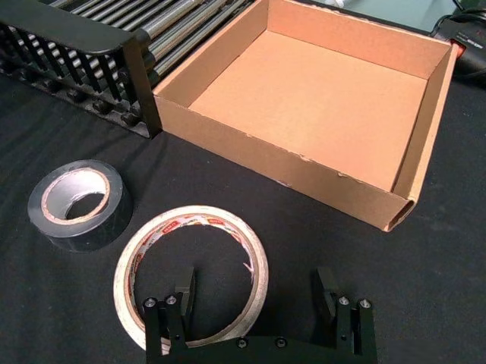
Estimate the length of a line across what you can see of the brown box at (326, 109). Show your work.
Actual size ~ 20.2 cm
Edge pixels: (179, 66), (432, 141)
Size in pixels = sqrt((432 - 179)**2 + (141 - 66)**2) = 264 px
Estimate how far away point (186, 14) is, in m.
0.24
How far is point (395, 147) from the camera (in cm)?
25.1
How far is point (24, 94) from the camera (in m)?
0.29
